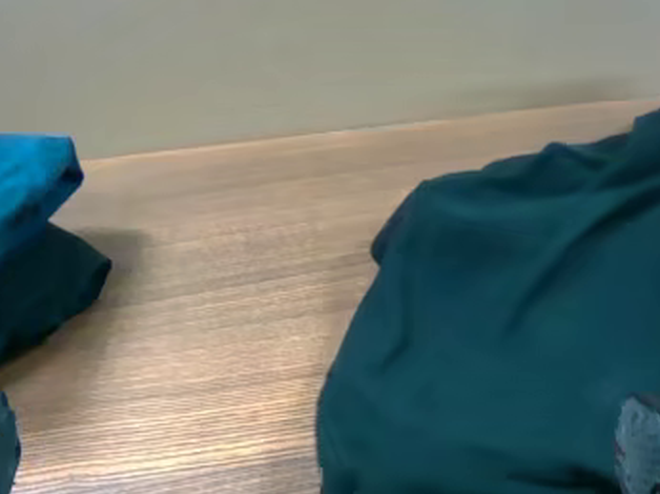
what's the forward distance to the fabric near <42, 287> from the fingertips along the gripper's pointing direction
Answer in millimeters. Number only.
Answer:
228
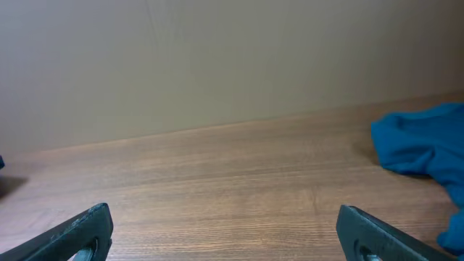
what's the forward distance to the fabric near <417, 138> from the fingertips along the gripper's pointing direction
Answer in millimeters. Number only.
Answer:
239
